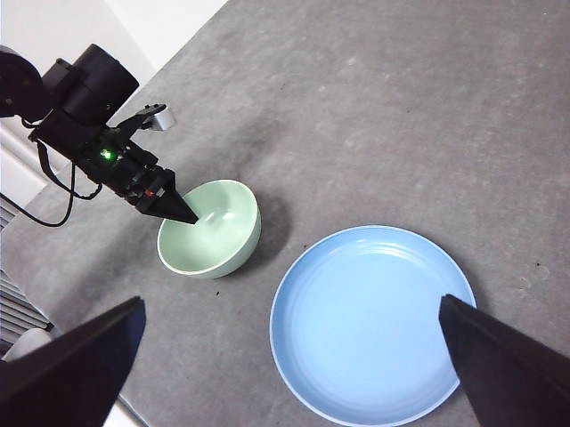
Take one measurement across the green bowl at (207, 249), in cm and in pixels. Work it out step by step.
Physical size ≈ 13.2 cm
Edges: (177, 273), (248, 189)
Size in pixels = √((248 - 177)² + (273 - 189)²) = 110 px
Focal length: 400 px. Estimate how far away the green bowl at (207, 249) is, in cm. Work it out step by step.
Distance from the camera = focal length × physical size / size in pixels = 400 × 13.2 / 110 = 48.0 cm
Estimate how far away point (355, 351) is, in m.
0.389
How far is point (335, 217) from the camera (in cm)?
49.3
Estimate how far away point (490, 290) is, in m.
0.387
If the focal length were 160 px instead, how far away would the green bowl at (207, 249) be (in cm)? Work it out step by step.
Distance from the camera = focal length × physical size / size in pixels = 160 × 13.2 / 110 = 19.2 cm
